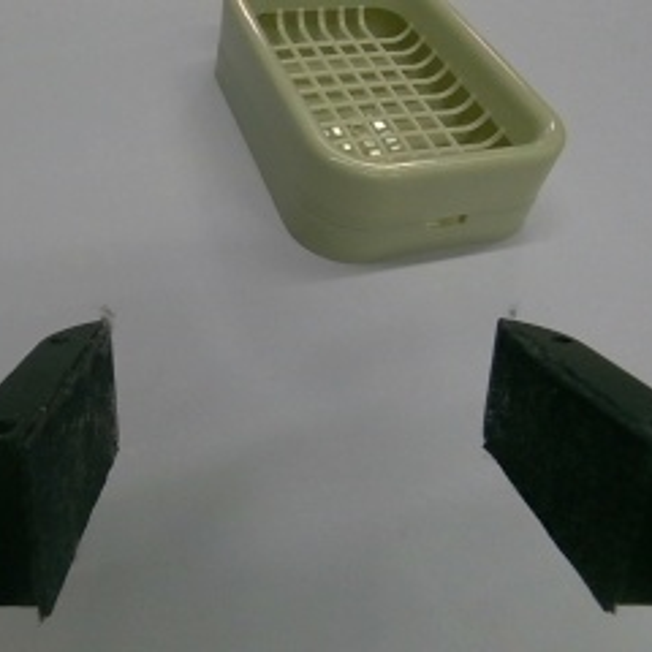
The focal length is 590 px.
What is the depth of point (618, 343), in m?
0.173
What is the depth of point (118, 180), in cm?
19.6
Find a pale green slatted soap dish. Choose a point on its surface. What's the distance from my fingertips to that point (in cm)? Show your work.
Where the fingertips would meet: at (292, 365), depth ≈ 11.4 cm
Pale green slatted soap dish: at (403, 134), depth ≈ 19.6 cm
Forward = object depth − fingertip depth = 19.6 − 11.4 = 8.2 cm
Right of the fingertips ≈ 4.4 cm
Down from the fingertips ≈ -7.1 cm
Straight-line distance = √(forward² + right² + down²) = √(8.2² + 4.4² + (-7.1)²) = 11.7 cm
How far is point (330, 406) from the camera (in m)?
0.152
